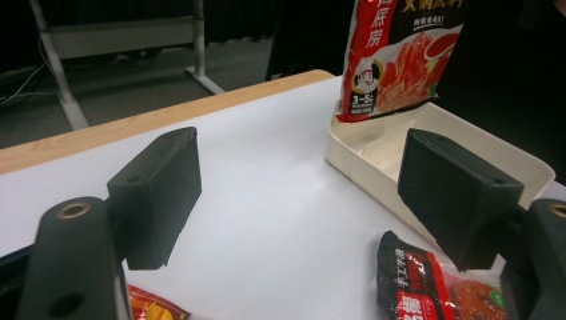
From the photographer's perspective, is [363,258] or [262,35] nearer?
[363,258]

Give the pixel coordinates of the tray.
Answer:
[507,166]

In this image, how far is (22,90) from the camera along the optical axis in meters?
1.527

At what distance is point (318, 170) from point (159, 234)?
0.340m

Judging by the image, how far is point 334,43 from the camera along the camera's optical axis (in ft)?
4.760

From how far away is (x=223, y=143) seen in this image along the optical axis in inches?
16.36

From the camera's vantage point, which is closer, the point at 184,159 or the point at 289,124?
the point at 184,159

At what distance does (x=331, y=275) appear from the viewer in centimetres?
28.5

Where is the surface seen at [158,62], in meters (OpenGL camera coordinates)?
(-0.889, 0.703, -2.057)

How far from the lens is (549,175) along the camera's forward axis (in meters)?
0.320

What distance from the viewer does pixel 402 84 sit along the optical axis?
365mm

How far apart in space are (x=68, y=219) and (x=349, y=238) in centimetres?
29.7

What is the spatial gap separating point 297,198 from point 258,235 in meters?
0.075

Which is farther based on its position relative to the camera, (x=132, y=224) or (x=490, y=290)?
(x=490, y=290)

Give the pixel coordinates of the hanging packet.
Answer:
(398,56)

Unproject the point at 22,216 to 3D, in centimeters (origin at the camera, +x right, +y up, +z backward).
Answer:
(-25.3, -5.5, -27.9)

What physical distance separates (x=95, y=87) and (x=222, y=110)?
63.16 inches

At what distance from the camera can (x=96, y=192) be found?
0.315 meters

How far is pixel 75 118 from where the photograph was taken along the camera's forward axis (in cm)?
140.4
